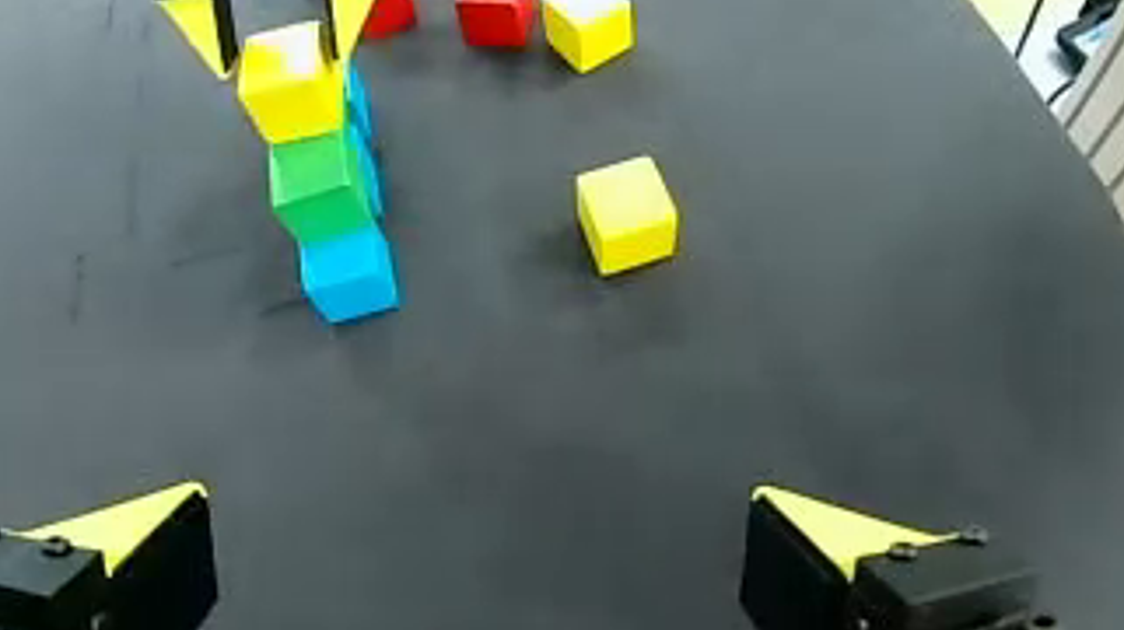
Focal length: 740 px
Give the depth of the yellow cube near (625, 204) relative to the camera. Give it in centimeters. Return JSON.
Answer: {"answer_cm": 26.8}
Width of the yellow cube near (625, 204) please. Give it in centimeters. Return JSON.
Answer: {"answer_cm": 3.4}
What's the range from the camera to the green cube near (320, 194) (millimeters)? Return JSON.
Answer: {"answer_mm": 260}
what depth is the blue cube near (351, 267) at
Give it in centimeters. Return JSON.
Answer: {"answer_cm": 27.4}
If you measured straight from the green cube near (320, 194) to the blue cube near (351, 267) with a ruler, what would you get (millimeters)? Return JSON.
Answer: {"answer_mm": 32}
